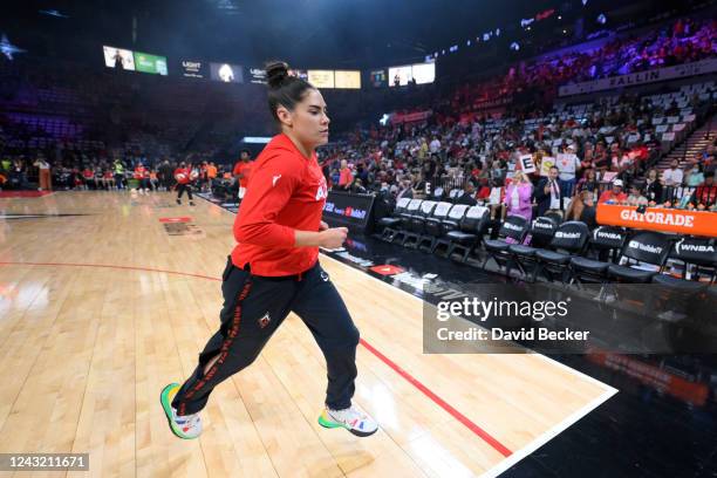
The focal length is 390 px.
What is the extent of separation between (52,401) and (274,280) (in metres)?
1.85

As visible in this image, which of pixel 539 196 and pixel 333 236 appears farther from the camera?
pixel 539 196

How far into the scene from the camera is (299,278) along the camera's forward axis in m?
1.69

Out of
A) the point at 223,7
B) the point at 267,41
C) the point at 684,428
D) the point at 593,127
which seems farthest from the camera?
the point at 267,41

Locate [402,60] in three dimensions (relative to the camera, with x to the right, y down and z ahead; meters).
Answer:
(3.12, -12.67, 27.97)

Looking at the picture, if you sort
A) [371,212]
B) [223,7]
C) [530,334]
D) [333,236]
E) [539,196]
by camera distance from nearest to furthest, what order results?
1. [333,236]
2. [530,334]
3. [539,196]
4. [371,212]
5. [223,7]

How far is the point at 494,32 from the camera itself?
82.8 ft

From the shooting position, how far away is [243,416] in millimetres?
2244

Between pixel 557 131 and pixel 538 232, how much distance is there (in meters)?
9.63

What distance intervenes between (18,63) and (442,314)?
27232 mm

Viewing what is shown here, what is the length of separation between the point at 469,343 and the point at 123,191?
67.5 ft

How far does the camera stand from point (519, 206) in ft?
21.0

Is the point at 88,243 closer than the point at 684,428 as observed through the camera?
No

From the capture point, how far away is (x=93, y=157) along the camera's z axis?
2147 centimetres

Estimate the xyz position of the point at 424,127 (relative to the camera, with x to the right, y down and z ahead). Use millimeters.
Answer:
(3776, -6383, 22500)

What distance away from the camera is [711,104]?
11.8m

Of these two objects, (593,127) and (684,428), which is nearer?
(684,428)

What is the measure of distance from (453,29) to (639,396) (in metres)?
27.4

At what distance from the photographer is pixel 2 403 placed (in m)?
2.32

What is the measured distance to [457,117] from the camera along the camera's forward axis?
22.0 meters

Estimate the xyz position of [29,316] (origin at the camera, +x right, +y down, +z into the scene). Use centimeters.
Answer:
(-305, 72, 366)

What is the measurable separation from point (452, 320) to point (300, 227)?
2.46 m

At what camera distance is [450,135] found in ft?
62.8
